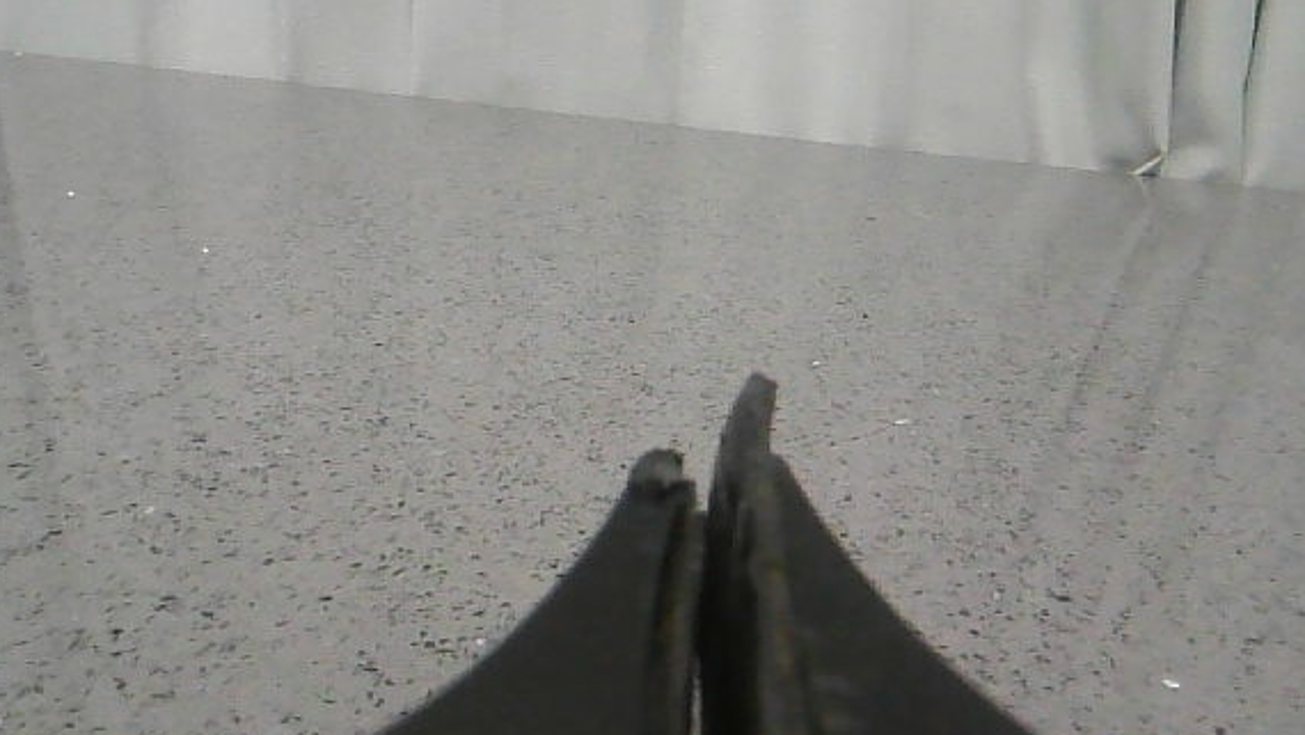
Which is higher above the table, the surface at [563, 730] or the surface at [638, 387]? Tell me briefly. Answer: Of the surface at [563, 730] and the surface at [638, 387], the surface at [563, 730] is higher.
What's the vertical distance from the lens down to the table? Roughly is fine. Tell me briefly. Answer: The lens's height over the table is 17 cm.
